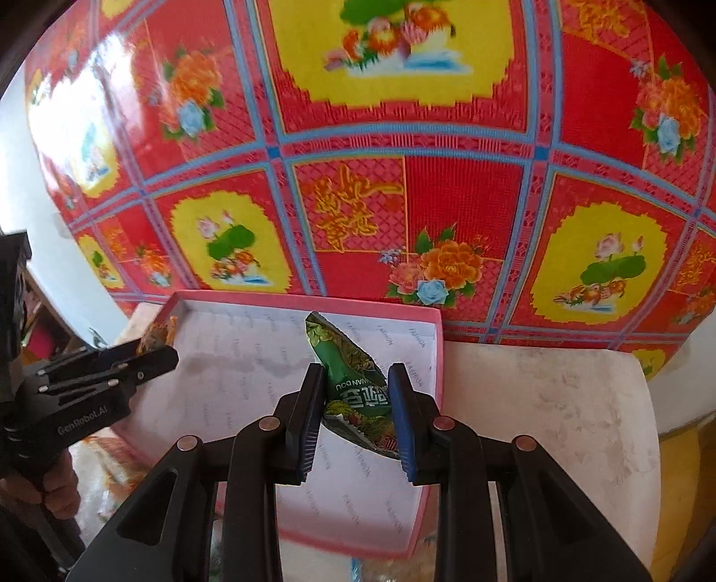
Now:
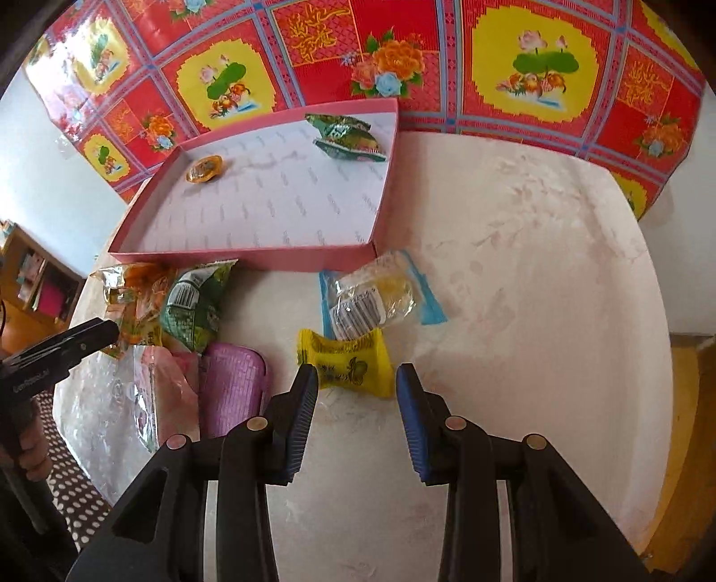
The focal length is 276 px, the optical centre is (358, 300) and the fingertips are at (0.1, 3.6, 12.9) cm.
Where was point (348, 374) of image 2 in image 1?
out of view
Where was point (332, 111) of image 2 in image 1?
[360, 311]
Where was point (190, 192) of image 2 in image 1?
[191, 361]
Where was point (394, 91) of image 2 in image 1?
[437, 299]
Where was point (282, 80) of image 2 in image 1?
[300, 263]
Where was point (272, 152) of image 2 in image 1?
[286, 350]
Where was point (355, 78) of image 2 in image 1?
[394, 280]
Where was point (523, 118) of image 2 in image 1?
[570, 325]
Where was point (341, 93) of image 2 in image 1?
[373, 293]
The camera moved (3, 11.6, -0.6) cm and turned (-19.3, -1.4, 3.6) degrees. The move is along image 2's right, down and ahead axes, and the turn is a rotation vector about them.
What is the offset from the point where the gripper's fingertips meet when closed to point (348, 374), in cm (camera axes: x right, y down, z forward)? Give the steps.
In image 1: out of view, so can't triangulate
Estimated depth: about 12.4 cm
Right of the camera = (x - centre x) * depth / focal length = (348 - 358) * 12.4 / 276 = -0.4 cm
Down from the camera = (y - centre y) * depth / focal length = (374 - 300) * 12.4 / 276 = 3.3 cm
Offset = (right, down, depth) - fingertips = (-0.4, 3.3, 12.4) - (0.1, 3.6, 12.9) = (-0.5, -0.3, -0.5) cm
If I closed now, would that point be between the fingertips? yes
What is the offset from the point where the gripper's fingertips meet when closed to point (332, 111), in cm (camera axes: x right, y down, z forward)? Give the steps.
In image 1: (360, 311)
Lens distortion: too large to triangulate
Estimated depth: about 21.8 cm
Right of the camera: about -2.5 cm
Down from the camera: about -18.0 cm
Offset = (right, down, depth) - fingertips = (-2.5, -18.0, 21.8) - (0.1, 3.6, 12.9) = (-2.6, -21.6, 8.9) cm
If I closed now, would that point be between the fingertips? no
